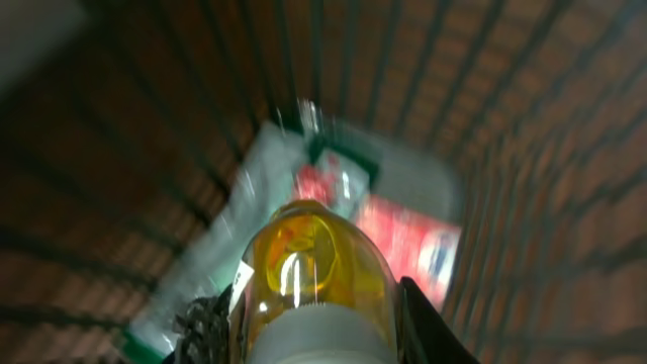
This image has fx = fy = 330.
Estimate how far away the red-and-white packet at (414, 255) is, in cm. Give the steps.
Actual size ≈ 5.8 cm
Endpoints: (369, 238), (452, 270)
Size in pixels = sqrt((452 - 369)^2 + (270 - 238)^2) = 89 px
Distance = focal length * actual size / size in pixels = 330 * 5.8 / 89 = 21.5 cm
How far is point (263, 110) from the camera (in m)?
0.347
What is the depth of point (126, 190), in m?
0.225
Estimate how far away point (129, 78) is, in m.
0.197
